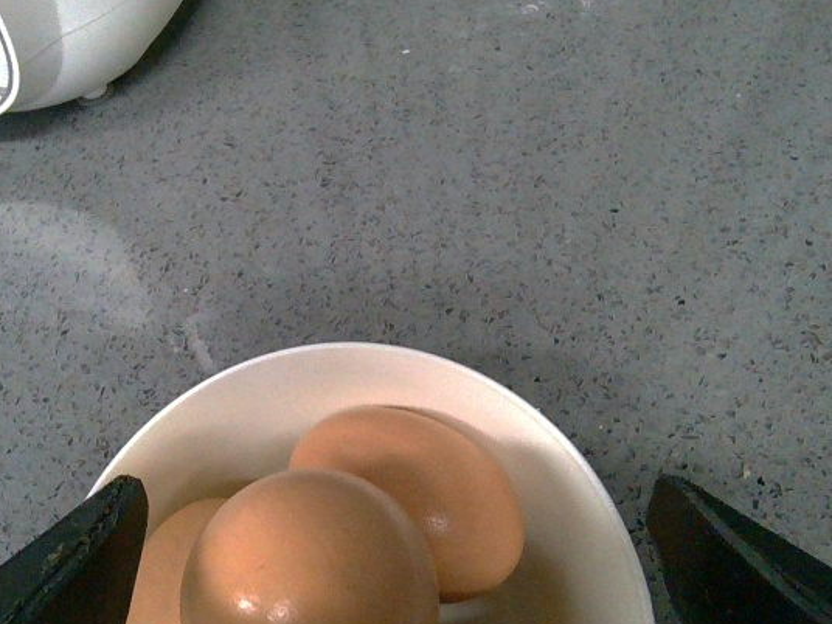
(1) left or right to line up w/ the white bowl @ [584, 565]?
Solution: Right.
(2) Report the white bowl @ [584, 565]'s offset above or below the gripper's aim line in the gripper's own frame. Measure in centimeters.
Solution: 2.6 cm down.
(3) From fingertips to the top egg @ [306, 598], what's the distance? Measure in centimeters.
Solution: About 2.3 cm.
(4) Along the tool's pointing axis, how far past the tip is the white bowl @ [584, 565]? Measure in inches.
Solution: About 0.3 in.
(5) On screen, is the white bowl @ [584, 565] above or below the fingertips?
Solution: Below.
